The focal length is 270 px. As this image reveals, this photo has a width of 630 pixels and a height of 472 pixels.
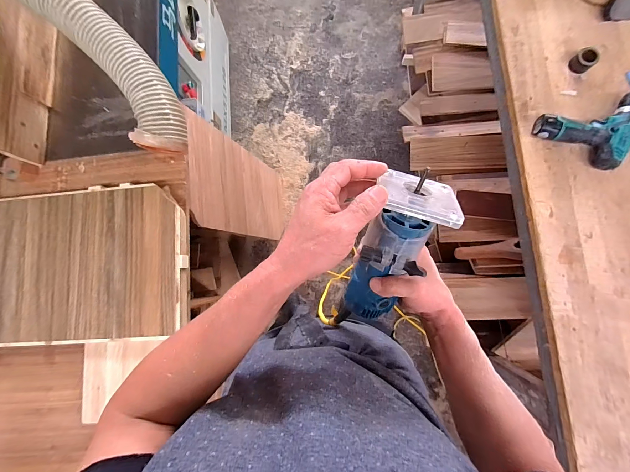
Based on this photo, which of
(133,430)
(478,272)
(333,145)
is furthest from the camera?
(333,145)

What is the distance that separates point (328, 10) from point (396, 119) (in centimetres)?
74.7

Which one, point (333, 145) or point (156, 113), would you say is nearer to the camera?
point (156, 113)

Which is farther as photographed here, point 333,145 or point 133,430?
point 333,145

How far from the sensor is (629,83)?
0.627 meters

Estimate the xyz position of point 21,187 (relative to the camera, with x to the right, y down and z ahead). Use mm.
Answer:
(-802, -134, 743)

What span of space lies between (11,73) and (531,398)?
1.583 metres

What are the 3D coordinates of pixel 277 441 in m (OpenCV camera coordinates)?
(-0.036, 0.194, 0.256)

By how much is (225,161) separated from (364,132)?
2.625ft

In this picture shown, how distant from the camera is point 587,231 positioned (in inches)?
24.21

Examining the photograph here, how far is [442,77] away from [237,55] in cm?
114.3

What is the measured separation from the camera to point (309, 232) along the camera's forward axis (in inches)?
9.68

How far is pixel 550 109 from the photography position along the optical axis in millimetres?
642

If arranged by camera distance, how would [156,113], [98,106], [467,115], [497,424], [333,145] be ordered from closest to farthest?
1. [497,424]
2. [156,113]
3. [98,106]
4. [467,115]
5. [333,145]

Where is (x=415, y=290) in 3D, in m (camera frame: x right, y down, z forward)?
(0.118, 0.064, 0.320)

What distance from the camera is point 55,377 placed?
2.160ft

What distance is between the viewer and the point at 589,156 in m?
0.625

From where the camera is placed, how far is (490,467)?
1.024ft

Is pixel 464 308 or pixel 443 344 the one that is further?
pixel 464 308

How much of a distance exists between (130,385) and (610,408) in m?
0.891

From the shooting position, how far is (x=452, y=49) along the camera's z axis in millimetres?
1031

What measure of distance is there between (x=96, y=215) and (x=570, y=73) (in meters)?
1.206

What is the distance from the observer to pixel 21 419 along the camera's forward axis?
2.135 feet
